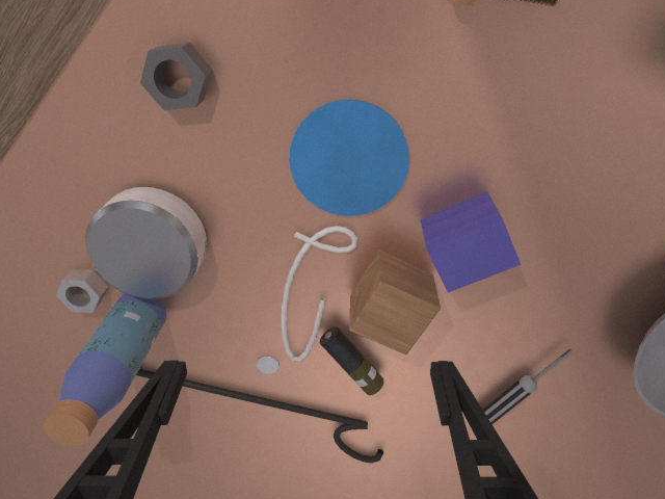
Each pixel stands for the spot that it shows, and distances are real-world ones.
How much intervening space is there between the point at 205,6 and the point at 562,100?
24.8cm

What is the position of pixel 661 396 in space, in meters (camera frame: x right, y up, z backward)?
(0.287, -0.128, -0.452)

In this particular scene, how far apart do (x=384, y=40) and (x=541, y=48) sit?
0.103 m

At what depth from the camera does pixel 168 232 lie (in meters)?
0.383

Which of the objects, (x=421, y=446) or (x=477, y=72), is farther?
(x=421, y=446)

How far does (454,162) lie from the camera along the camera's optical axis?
383 mm

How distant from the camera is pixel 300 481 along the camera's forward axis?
56.2cm

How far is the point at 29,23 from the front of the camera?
1.128 m

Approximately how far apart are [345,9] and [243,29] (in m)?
0.068

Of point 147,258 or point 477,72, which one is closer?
point 477,72

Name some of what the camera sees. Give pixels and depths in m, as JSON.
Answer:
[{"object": "coaster", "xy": [349, 157], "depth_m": 0.381}, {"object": "can", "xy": [147, 242], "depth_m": 0.388}, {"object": "block", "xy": [469, 242], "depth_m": 0.358}, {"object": "cube", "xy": [393, 303], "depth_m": 0.384}, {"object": "nut", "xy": [162, 86], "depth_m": 0.355}, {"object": "bottle", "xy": [104, 368], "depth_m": 0.372}]

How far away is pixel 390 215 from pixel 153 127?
0.188 metres

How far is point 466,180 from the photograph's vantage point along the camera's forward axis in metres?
0.389

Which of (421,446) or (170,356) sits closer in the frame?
(170,356)

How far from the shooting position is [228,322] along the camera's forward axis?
46.4cm

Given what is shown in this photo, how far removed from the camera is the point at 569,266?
0.419 meters

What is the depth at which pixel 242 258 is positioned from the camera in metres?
0.431

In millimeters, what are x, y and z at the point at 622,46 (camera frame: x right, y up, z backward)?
(190, 133, -339)
